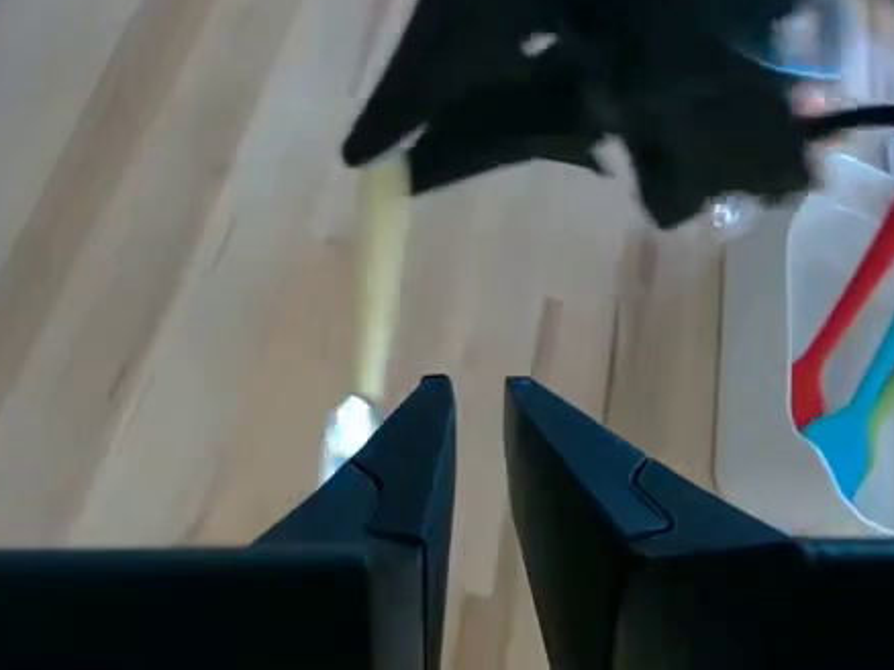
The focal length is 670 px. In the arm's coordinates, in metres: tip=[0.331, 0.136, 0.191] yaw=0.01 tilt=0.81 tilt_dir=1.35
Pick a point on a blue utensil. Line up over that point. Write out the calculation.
Blue utensil: pixel (837, 434)
Going straight down, the gripper lands at: (346, 523)
Error right in the picture ≈ 0.251 m
Error up in the picture ≈ 0.047 m
Picture right, in the arm's axes = (cos(yaw), sin(yaw)) = (cos(0.01), sin(0.01)) = (1.000, 0.010)
Picture up, in the arm's axes = (-sin(yaw), cos(yaw)) = (-0.010, 1.000)
Move = error right · picture right + error up · picture up = 0.251 · (1.000, 0.010) + 0.047 · (-0.010, 1.000) = (0.251, 0.050) m
Goal = tip + move = (0.331, 0.136) + (0.251, 0.050) = (0.582, 0.186) m
Length of the move = √(0.251² + 0.050²) = 0.256 m
Lined up before the move (within 0.02 m)? 0.256 ≥ 0.02, so no
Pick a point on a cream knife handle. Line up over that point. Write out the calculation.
Cream knife handle: pixel (384, 178)
Going straight down, the gripper lands at: (346, 523)
Error right in the picture ≈ -0.004 m
Error up in the picture ≈ 0.112 m
Picture right, in the arm's axes = (cos(yaw), sin(yaw)) = (cos(0.01), sin(0.01)) = (1.000, 0.010)
Picture up, in the arm's axes = (-sin(yaw), cos(yaw)) = (-0.010, 1.000)
Move = error right · picture right + error up · picture up = -0.004 · (1.000, 0.010) + 0.112 · (-0.010, 1.000) = (-0.005, 0.112) m
Goal = tip + move = (0.331, 0.136) + (-0.005, 0.112) = (0.326, 0.248) m
Length of the move = √((-0.005)² + 0.112²) = 0.112 m
Lined up before the move (within 0.02 m)? 0.112 ≥ 0.02, so no
